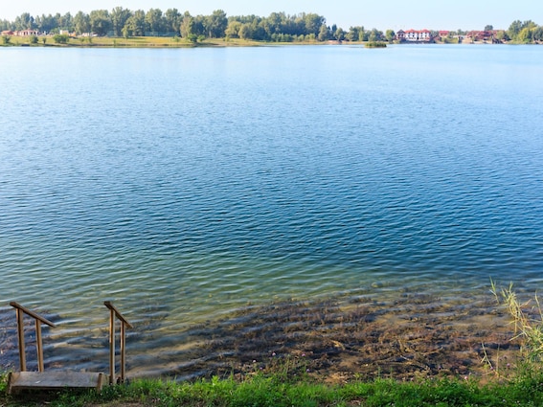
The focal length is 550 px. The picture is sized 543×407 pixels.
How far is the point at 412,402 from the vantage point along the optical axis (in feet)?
33.1

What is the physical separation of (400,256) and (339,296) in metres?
4.52

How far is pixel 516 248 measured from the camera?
2197cm

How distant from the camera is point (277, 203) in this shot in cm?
2700

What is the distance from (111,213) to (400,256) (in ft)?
43.5

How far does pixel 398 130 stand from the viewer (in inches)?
1822

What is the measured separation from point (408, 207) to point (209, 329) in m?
14.4

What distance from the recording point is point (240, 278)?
19.1 meters

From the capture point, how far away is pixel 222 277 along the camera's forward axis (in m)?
19.2

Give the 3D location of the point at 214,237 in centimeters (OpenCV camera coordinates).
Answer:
(-232, 141, 2269)

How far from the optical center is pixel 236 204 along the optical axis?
26.9m

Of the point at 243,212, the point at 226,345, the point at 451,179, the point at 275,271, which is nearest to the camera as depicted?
the point at 226,345

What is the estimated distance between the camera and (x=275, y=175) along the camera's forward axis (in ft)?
104

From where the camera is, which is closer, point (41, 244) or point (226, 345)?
point (226, 345)

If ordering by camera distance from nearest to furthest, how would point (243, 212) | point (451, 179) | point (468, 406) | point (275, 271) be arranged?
point (468, 406), point (275, 271), point (243, 212), point (451, 179)

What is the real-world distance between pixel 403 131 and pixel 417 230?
2375 cm

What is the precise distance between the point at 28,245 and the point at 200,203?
327 inches

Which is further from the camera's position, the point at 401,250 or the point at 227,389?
the point at 401,250

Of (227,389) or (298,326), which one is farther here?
(298,326)

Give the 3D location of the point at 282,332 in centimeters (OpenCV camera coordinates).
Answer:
(31, 351, 1506)

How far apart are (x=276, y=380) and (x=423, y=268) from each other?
9.69 metres

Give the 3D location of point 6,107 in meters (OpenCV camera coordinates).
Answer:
(-27.21, -9.82, 56.65)

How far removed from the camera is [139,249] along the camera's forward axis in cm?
2145
